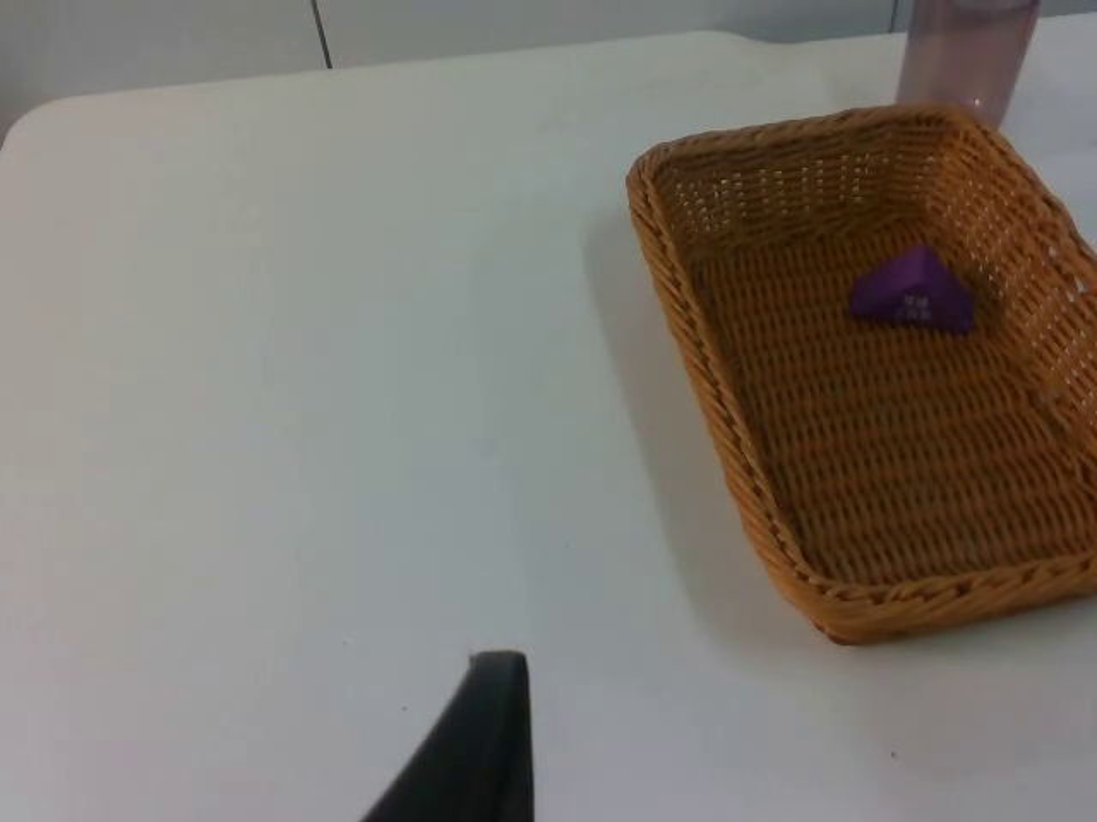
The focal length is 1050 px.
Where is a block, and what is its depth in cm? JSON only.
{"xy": [912, 291], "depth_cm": 53.4}
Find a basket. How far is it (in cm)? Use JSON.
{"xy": [720, 430], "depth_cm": 44.5}
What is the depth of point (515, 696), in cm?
13.4
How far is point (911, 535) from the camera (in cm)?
46.7
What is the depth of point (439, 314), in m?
0.589
